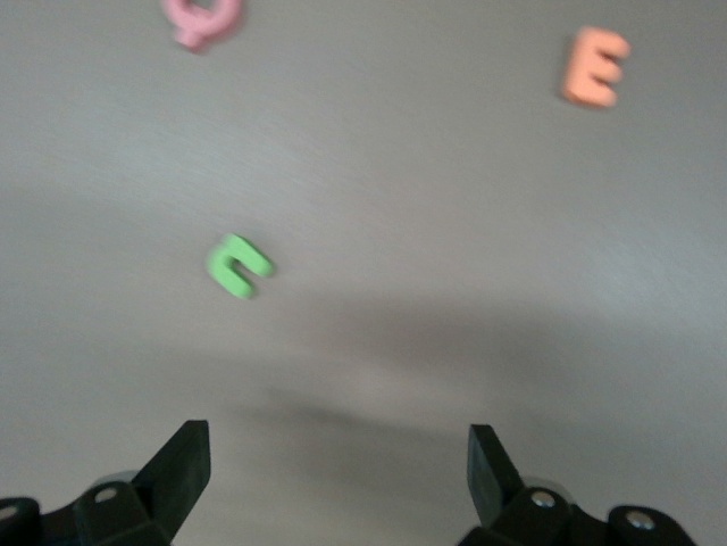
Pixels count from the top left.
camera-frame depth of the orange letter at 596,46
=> 20 centimetres
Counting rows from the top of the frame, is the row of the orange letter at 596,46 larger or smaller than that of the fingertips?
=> Smaller
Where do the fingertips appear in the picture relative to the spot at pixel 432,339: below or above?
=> Below
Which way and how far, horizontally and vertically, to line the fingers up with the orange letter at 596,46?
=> Right: 12 centimetres, then up: 17 centimetres
